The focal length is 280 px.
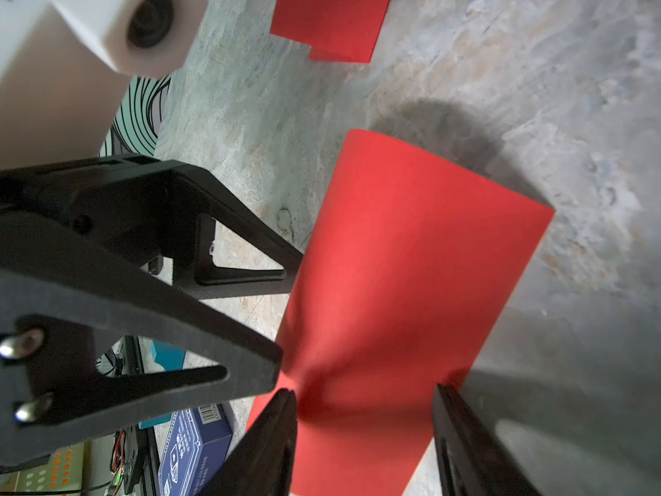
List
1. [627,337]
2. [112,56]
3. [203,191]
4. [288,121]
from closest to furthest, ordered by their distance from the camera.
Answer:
[627,337] < [112,56] < [203,191] < [288,121]

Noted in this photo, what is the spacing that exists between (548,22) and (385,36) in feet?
0.235

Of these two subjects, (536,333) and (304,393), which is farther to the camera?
(304,393)

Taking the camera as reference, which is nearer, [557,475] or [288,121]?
[557,475]

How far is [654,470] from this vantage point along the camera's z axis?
5.7 centimetres

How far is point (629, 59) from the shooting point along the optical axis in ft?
0.214

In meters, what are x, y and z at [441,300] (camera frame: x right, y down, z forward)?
(0.035, 0.015, 0.084)

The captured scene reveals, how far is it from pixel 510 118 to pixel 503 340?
0.216 ft

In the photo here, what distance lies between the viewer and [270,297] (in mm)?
186

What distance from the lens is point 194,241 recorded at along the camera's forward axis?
5.80 inches

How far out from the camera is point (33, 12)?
82 mm

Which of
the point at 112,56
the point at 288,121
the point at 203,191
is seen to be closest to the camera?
the point at 112,56

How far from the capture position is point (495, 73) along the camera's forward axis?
0.091m

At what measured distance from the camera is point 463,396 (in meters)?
0.090

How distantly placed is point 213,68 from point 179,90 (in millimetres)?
163

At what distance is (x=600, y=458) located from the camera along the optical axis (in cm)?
6.4

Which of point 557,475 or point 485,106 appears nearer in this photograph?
point 557,475

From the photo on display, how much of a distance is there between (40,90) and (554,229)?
6.22 inches

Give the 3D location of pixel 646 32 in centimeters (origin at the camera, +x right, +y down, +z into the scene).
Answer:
(8.1, -5.1, 6.3)

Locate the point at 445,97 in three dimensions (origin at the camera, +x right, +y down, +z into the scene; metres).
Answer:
(0.045, -0.054, 0.104)

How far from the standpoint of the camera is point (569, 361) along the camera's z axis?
0.070 metres

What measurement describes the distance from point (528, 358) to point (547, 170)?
0.052 m

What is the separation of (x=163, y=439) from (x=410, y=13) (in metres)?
0.405
